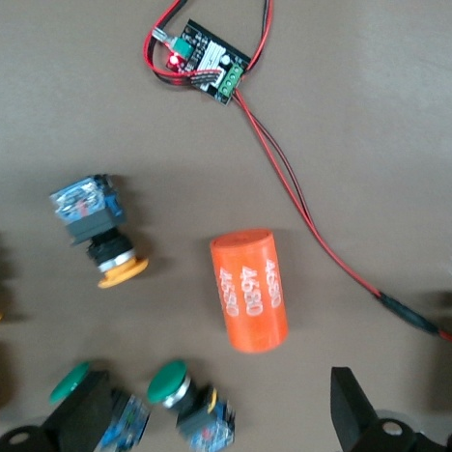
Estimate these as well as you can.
### In a horizontally flipped copy of this photo, which side would the orange cylinder at (x=244, y=255) be on compared with the green-capped button at (x=169, y=379), right or left?
(a) right (b) left
(b) left

### If the image's left-right axis were kept as is, which side of the green-capped button at (x=169, y=379) would the orange cylinder at (x=244, y=255) be on: left or right?
(a) left (b) right
(b) right

### In pixel coordinates where y counts downward from the top row, which of the green-capped button at (x=169, y=379) or the orange cylinder at (x=244, y=255) has the smaller y value?
(a) the green-capped button (b) the orange cylinder
(b) the orange cylinder

### If you crop this photo a little at a time from the top edge, which of the green-capped button at (x=169, y=379) or the orange cylinder at (x=244, y=255) gets cut off first?
(a) the orange cylinder (b) the green-capped button
(a) the orange cylinder

